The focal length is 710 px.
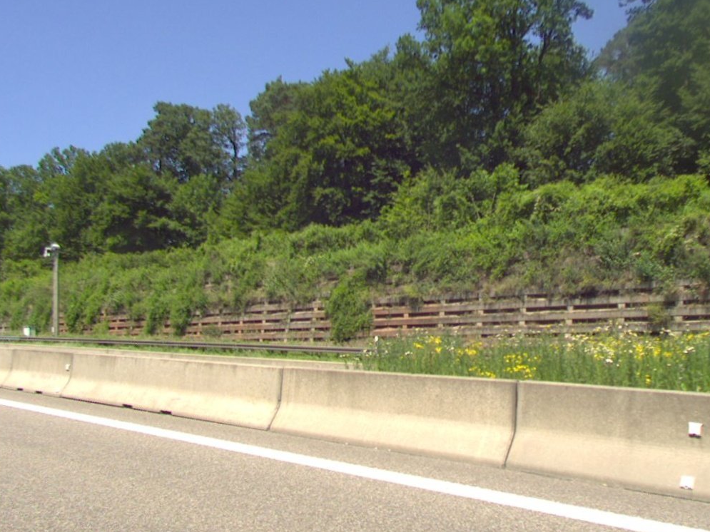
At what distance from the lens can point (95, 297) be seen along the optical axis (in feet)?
205

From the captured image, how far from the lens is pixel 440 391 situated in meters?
7.36

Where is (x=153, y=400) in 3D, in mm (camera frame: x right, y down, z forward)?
(-3094, 2022, 11055)

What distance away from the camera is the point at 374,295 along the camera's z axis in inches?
1569

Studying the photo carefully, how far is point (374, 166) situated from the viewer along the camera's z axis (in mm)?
68183

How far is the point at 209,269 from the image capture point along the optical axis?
5197 centimetres

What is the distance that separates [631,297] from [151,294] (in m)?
38.9

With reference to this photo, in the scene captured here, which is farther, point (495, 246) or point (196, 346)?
point (196, 346)

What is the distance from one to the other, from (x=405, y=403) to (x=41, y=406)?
24.7ft

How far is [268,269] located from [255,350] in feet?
28.9

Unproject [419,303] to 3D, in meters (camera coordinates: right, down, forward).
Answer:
(3.42, 1.93, 37.15)

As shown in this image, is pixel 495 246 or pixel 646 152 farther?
pixel 646 152

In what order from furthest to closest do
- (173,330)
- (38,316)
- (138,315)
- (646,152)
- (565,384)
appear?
(38,316) > (138,315) > (173,330) > (646,152) > (565,384)

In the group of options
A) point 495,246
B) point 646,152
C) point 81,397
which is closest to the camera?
point 81,397

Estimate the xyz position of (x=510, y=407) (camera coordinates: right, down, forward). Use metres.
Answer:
(1.50, 1.33, 6.73)

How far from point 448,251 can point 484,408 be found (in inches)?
1182

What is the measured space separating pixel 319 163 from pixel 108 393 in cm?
5844

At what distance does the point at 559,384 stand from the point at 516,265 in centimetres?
2797

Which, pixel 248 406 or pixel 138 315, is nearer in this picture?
pixel 248 406

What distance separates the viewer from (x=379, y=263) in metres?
39.9

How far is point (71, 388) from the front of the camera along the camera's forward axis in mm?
13036

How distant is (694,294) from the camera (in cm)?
2742

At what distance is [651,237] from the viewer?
29.4 meters
